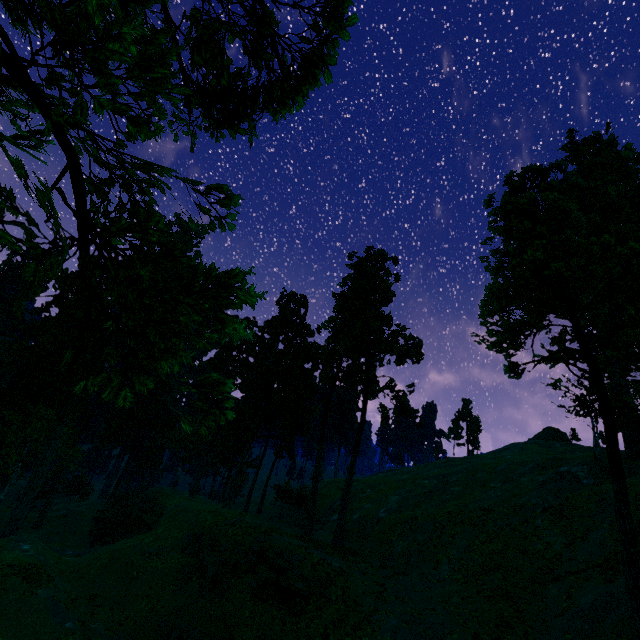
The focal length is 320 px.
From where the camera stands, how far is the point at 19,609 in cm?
2153

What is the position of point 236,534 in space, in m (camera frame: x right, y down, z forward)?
(-7.97, 20.47, 30.53)

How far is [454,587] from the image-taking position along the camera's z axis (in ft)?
71.5

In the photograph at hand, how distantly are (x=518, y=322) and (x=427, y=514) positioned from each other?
26.5 meters

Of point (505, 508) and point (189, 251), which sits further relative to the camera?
point (189, 251)

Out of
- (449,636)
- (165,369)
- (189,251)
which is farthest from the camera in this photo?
(189,251)

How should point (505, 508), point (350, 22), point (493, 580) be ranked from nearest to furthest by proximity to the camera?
point (350, 22) → point (493, 580) → point (505, 508)

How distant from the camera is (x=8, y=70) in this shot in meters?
2.80

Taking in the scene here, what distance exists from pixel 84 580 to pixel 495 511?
37.2 metres

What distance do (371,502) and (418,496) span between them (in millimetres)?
6319

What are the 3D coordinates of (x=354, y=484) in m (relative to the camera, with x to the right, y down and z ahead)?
(6.10, 29.09, 56.59)

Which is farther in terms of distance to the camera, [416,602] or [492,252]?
[416,602]

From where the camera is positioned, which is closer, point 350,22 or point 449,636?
point 350,22

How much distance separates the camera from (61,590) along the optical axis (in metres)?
25.2

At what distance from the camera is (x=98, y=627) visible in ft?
74.7

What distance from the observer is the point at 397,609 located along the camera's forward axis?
848 inches

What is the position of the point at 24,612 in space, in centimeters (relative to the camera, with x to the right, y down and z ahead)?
(-1983, 1962, 2147)

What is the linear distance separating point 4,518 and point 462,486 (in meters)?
67.3

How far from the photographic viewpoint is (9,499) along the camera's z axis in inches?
2628

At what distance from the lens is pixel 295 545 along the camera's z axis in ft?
85.1

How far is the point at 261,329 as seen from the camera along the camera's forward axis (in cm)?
4650

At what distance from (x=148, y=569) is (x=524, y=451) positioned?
53295mm

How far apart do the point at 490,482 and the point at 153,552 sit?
37659mm
